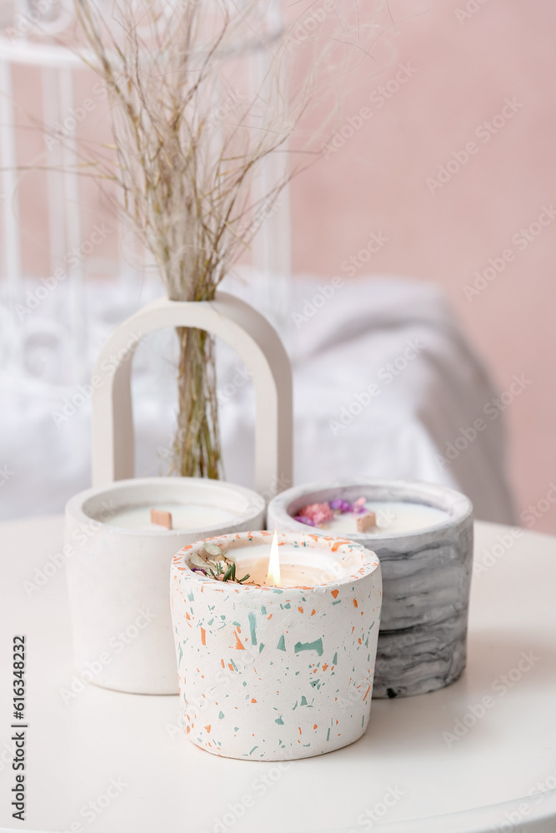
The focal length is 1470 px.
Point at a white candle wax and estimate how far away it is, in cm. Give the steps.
Position in the image: (289, 566)
Edges: (227, 557), (356, 569)
Apparent size = sqrt((356 - 227)^2 + (569 - 557)^2) = 130 px
True size: about 5.7 cm
Depth = focal length * true size / apparent size = 1470 * 5.7 / 130 = 64.5 cm
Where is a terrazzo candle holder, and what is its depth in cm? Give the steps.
Position in the image: (278, 651)
Edges: (212, 751), (348, 541)
Apparent size = sqrt((348 - 212)^2 + (751 - 541)^2) = 250 px
True size: about 10.4 cm
Depth = focal length * true size / apparent size = 1470 * 10.4 / 250 = 61.2 cm
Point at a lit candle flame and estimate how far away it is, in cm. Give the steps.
Position in the image: (274, 563)
Edges: (273, 586), (275, 530)
Apparent size = sqrt((275 - 273)^2 + (586 - 530)^2) = 56 px
True size: about 2.4 cm
Depth = focal length * true size / apparent size = 1470 * 2.4 / 56 = 63.0 cm
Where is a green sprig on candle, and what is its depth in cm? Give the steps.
Position in the image: (216, 564)
Edges: (193, 552), (245, 581)
Apparent size = sqrt((245 - 193)^2 + (581 - 552)^2) = 60 px
True size: about 2.6 cm
Depth = focal length * true size / apparent size = 1470 * 2.6 / 60 = 63.7 cm
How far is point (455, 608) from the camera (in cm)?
68.0
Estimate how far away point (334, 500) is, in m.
0.74
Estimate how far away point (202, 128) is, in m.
0.77
